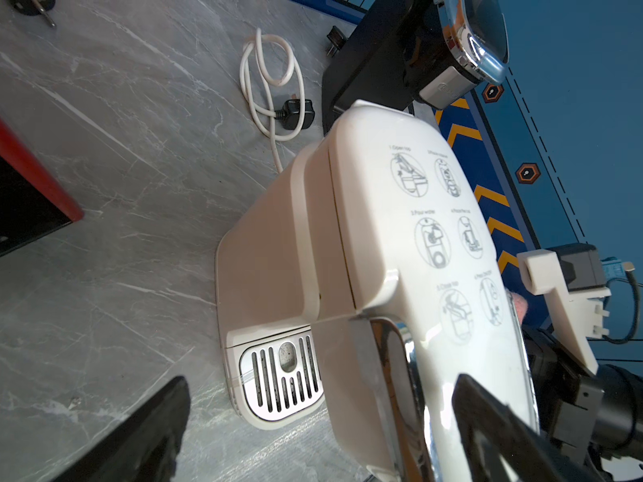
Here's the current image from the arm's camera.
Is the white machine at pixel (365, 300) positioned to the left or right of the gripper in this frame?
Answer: The answer is right.
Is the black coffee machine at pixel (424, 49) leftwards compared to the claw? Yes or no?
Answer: No.
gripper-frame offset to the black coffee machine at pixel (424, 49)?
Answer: It's 11.6 centimeters right, 12.8 centimeters up and 30.4 centimeters forward.
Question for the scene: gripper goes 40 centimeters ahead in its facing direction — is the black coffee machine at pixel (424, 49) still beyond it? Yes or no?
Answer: No.
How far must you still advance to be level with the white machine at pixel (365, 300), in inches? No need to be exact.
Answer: Close to 1 inch.
